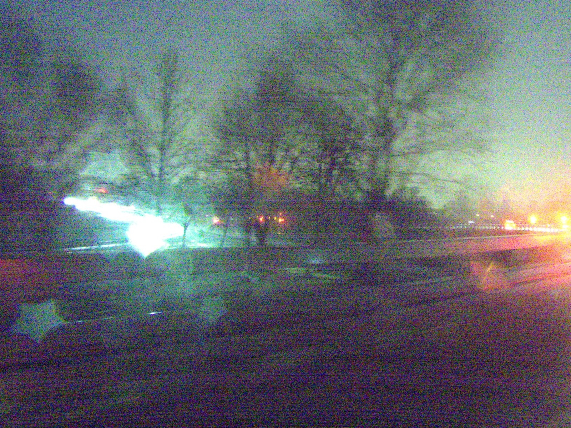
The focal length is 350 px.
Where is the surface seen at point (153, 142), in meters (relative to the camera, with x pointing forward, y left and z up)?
(24.94, 9.04, 4.72)

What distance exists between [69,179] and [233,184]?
9.84m

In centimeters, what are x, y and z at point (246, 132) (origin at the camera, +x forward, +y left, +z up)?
(1252, 136, 275)

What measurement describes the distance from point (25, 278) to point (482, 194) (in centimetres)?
2458

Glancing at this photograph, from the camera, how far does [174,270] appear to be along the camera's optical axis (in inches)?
960

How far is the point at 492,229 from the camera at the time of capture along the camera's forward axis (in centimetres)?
438

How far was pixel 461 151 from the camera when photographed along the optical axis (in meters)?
14.4

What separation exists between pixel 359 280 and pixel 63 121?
12269 millimetres

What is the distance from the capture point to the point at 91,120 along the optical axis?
46.1 feet

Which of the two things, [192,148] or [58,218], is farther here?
[192,148]

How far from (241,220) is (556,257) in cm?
1782

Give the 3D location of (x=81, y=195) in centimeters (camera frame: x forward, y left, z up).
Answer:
(1472, 818, 70)

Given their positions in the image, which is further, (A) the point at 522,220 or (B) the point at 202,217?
(A) the point at 522,220

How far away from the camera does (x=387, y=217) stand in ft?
39.3

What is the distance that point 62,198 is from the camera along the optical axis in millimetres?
15123

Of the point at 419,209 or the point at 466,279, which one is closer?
the point at 466,279

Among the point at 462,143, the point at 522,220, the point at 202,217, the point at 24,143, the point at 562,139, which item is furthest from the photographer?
the point at 522,220

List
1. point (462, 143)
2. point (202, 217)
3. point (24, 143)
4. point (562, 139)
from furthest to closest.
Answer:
1. point (202, 217)
2. point (462, 143)
3. point (24, 143)
4. point (562, 139)

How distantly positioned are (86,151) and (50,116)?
2065 millimetres

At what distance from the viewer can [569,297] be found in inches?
215

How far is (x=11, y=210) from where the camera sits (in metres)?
18.7

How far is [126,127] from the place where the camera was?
14.9m

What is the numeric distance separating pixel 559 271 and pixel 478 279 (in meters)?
2.32
